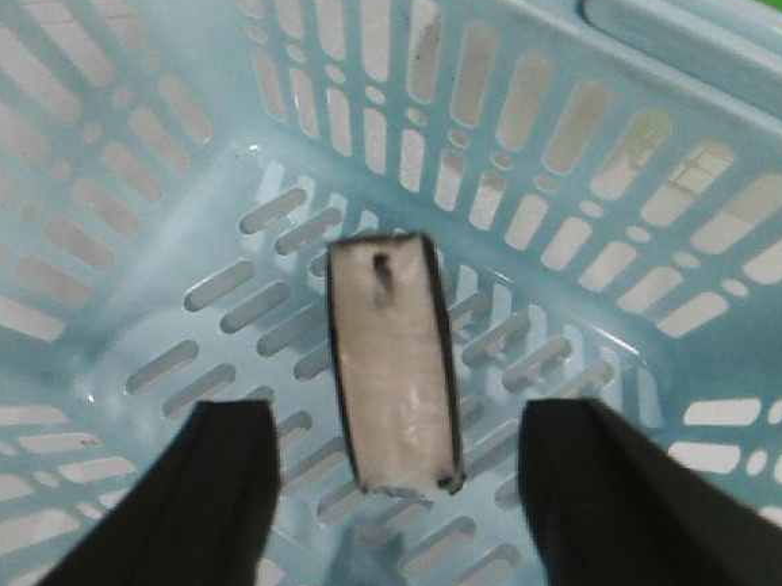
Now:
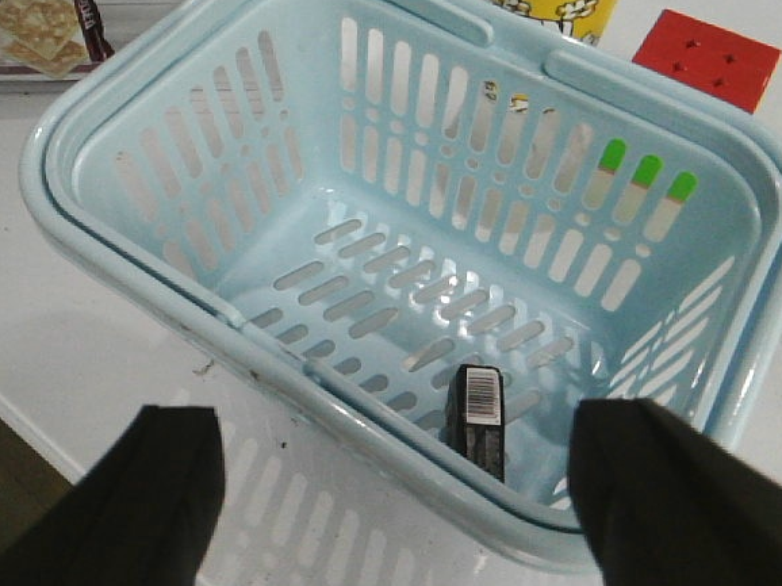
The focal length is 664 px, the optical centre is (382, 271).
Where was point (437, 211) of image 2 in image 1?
[412, 184]
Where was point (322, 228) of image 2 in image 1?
[250, 205]
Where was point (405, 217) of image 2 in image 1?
[368, 183]
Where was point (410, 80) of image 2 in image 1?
[343, 10]
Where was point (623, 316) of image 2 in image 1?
[690, 347]
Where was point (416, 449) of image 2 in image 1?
out of view
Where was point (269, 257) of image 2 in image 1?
[176, 260]
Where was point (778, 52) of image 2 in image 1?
out of view
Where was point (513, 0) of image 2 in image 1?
out of view
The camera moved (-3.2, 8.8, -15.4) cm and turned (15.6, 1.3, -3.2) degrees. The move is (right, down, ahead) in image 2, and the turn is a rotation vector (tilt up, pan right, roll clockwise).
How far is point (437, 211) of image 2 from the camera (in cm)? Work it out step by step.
In image 1: (412, 184)
Lens distortion: small
With the camera's turn undone = (412, 184) rotated by (-15.6, -1.3, 3.2) degrees = (397, 367)
Parallax in y = 367 - 211 = 156 px
Pixels from centre = 367 - 271 = 96 px
Depth = (focal length * move down - pixels from centre * move ahead) / parallax = (664 * 8.8 - 96 * (-15.4)) / 156 = (5843.2 - (-1478.4)) / 156 = 7321.6 / 156 = 46.9 cm
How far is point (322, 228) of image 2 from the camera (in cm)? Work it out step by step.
In image 1: (250, 205)
Lens distortion: small
With the camera's turn undone = (250, 205) rotated by (-15.6, -1.3, 3.2) degrees = (232, 379)
Parallax in y = 379 - 228 = 151 px
Pixels from centre = 379 - 271 = 108 px
Depth = (focal length * move down - pixels from centre * move ahead) / parallax = (664 * 8.8 - 108 * (-15.4)) / 151 = (5843.2 - (-1663.2)) / 151 = 7506.4 / 151 = 49.7 cm
